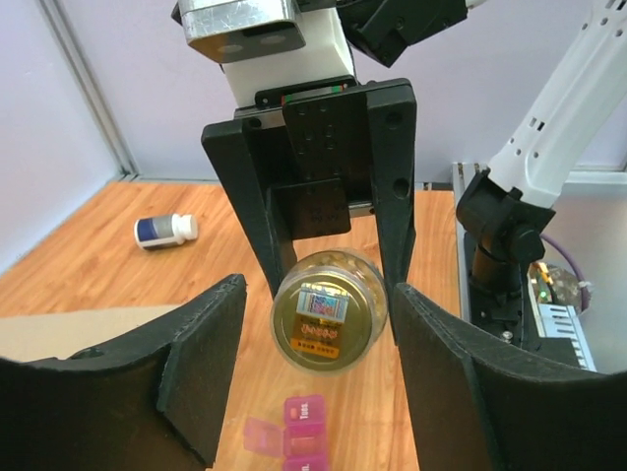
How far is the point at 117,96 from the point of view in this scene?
810 millimetres

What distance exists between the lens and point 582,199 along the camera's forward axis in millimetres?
603

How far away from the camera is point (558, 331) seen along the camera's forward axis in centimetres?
42.4

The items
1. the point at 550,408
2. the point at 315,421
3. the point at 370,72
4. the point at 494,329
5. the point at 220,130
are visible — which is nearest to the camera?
the point at 550,408

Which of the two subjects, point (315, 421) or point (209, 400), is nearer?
point (209, 400)

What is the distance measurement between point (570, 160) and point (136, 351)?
40.3cm

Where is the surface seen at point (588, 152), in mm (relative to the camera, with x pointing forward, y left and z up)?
(645, -471, 142)

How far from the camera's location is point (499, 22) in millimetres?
571

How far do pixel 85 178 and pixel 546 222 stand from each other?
849 millimetres

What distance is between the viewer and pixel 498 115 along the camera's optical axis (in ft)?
2.160

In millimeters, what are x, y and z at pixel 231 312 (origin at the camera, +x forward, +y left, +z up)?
(119, 25, -24)

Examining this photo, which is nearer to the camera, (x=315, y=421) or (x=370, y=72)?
(x=315, y=421)

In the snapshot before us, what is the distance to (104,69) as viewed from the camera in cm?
77.7

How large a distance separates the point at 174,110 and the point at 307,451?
27.60 inches

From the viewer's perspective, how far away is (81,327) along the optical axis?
1.593 ft

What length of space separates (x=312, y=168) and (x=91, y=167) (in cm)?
79.7

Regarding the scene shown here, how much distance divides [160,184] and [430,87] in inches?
22.00

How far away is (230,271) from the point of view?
571mm

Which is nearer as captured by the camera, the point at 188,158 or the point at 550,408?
the point at 550,408

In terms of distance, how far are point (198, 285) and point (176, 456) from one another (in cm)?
49.7

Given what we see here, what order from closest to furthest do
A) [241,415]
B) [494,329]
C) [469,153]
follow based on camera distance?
[241,415]
[494,329]
[469,153]

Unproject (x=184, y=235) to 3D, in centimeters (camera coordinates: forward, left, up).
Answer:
(61.5, 20.5, -0.1)

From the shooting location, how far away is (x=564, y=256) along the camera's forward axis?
1.579 feet
